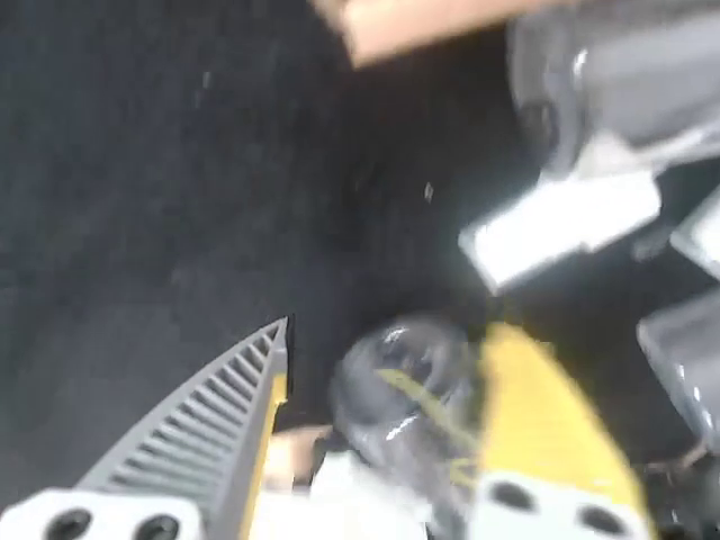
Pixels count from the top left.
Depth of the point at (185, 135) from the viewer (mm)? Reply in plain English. The camera is separated from the point at (185, 135) by 131 millimeters.
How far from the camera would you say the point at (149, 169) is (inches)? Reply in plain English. The distance between the lens and the point at (149, 169) is 5.3 inches.
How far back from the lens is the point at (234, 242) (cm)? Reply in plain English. From where the picture was taken, the point at (234, 242) is about 14.6 centimeters away.
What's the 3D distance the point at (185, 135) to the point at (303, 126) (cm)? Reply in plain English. The 3D distance between the point at (185, 135) and the point at (303, 126) comes to 3.0 centimeters.
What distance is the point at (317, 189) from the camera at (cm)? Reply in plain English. In camera coordinates, the point at (317, 189) has a depth of 13.8 centimeters.
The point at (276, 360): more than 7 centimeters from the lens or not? yes
